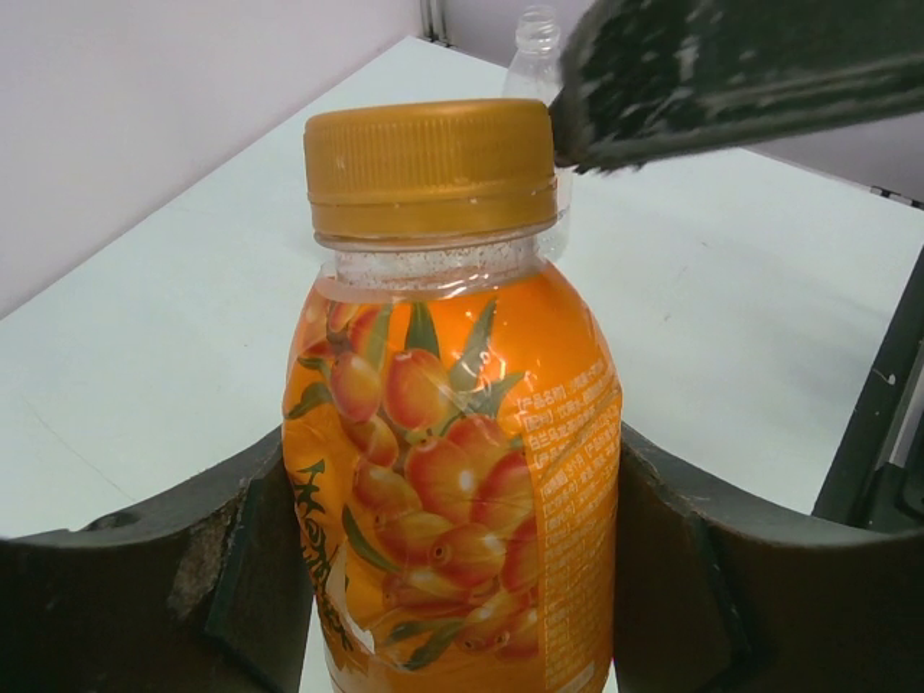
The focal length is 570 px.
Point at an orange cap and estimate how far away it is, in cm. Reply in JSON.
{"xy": [451, 169], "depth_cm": 8.3}
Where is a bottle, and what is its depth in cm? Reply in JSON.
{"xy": [454, 397], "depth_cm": 8.4}
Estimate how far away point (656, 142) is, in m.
0.062
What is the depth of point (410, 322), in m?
0.086
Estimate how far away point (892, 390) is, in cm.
45.7
